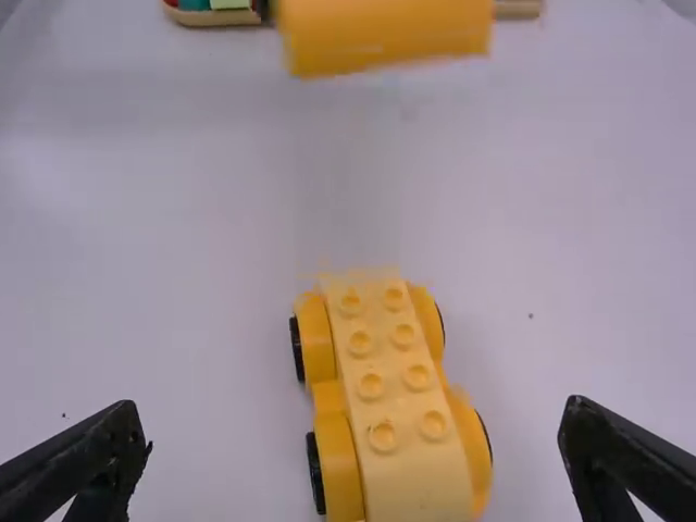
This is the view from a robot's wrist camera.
Tell me which of point column 338, row 404 and point column 414, row 129 sits nearer to the lens. Use a full sentence. In the comparison between point column 338, row 404 and point column 414, row 129, the closer to the camera is point column 338, row 404.
Point column 297, row 282 — depth? Use a full sentence. The distance between the lens and point column 297, row 282 is 21.2 centimetres.
I need to know which of point column 65, row 154 and point column 207, row 233 is farther from the camera. Use a full sentence. As for point column 65, row 154 and point column 207, row 233, the farther away is point column 65, row 154.
Give me the range from the camera to point column 42, row 70. Use a full sentence. Point column 42, row 70 lies at roughly 32.5 centimetres from the camera.
Measure how far point column 42, row 70 and point column 207, row 233 are from each other. Use a full sentence. distance from point column 42, row 70 to point column 207, row 233 is roughly 22.8 centimetres
How far into the scene is point column 241, row 371, counting from the camera? Use a full sentence. From the look of it, point column 241, row 371 is 18.2 centimetres from the camera.
Estimate how far point column 414, row 129 lies from point column 297, row 282 in the physical scene. Use a full sentence. The vector from point column 297, row 282 to point column 414, row 129 has a length of 15.0 centimetres.
